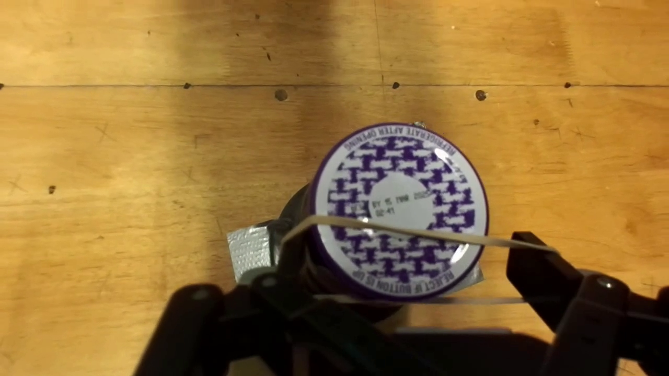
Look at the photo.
nearer to lens (the spot at (615, 145) / the spot at (91, 247)): the spot at (91, 247)
the spot at (212, 22) observed depth: 11.7 inches
closer to camera (the spot at (595, 238) vs the spot at (49, 293)): the spot at (49, 293)
real distance the spot at (204, 55) to the spot at (595, 238): 12.8 inches
depth to the spot at (156, 95): 10.9 inches
the spot at (204, 55) camera distance: 11.4 inches
3D dist the spot at (615, 145) to the spot at (156, 95): 14.1 inches
